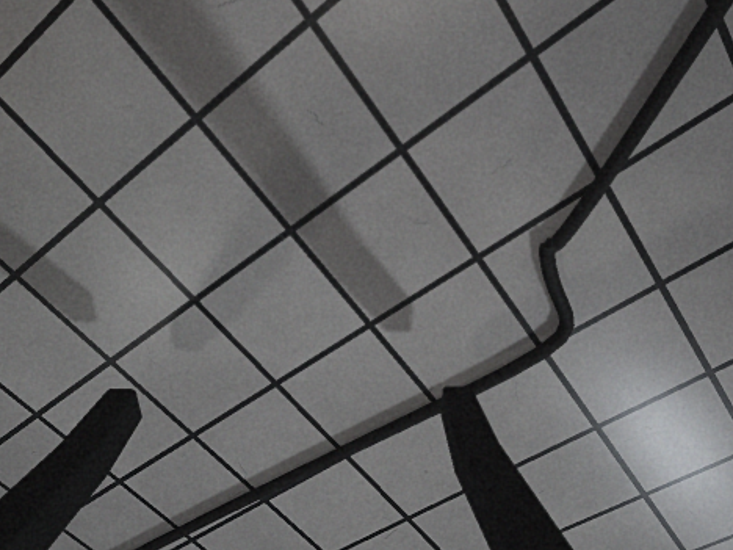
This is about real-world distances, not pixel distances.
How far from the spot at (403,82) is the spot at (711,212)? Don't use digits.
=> eighty-eight millimetres
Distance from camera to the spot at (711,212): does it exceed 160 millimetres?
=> no
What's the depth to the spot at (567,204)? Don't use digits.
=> one hundred twenty-one millimetres
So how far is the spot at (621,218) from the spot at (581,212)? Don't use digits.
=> thirteen millimetres
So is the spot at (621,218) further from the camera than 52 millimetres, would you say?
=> yes
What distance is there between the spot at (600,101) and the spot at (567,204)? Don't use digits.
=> twenty-six millimetres
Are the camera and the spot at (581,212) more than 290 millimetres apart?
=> no
